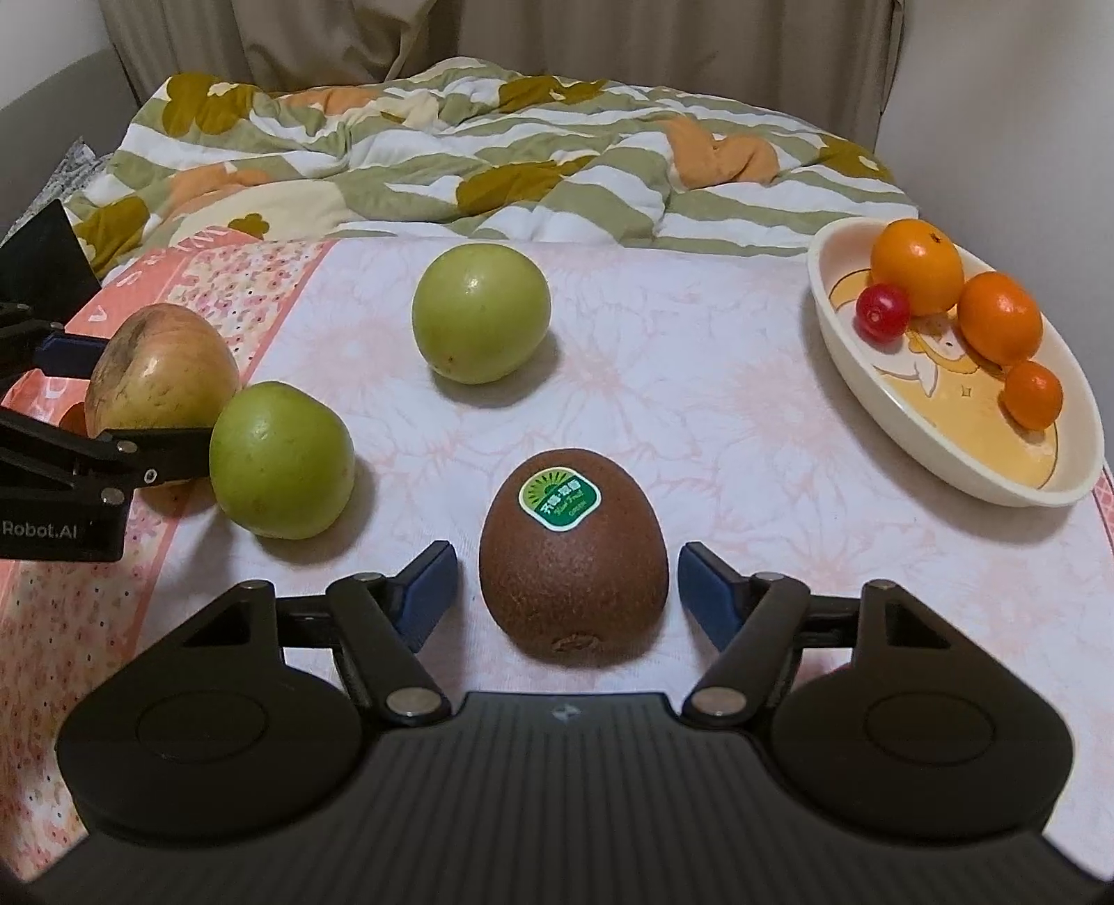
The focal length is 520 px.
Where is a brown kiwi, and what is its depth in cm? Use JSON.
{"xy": [574, 576], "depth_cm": 12.4}
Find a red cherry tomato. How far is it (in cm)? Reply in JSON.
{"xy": [883, 312], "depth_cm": 21.4}
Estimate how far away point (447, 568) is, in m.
0.139
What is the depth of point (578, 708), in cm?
5.6
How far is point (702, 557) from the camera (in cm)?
13.0
